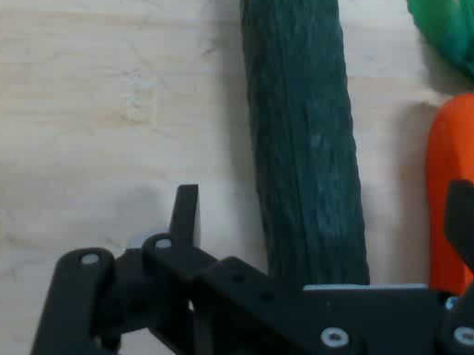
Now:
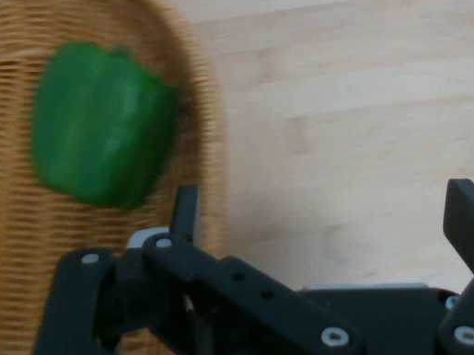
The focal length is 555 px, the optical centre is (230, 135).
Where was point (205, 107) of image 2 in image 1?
out of view
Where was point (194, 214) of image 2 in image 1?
moved
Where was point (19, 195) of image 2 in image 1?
out of view
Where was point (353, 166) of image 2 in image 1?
out of view
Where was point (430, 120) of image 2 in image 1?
[96, 43]
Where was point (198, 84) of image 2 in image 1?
out of view
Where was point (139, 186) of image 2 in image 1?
out of view
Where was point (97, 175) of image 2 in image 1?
out of view
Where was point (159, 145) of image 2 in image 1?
out of view
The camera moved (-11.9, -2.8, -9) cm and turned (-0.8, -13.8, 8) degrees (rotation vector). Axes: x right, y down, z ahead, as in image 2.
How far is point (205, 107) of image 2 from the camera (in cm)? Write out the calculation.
Match in image 1: out of view, so can't triangulate
Depth ≈ 26.2 cm
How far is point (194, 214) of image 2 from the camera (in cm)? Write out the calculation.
Match in image 1: it moved, so can't triangulate
Depth ≈ 15.7 cm
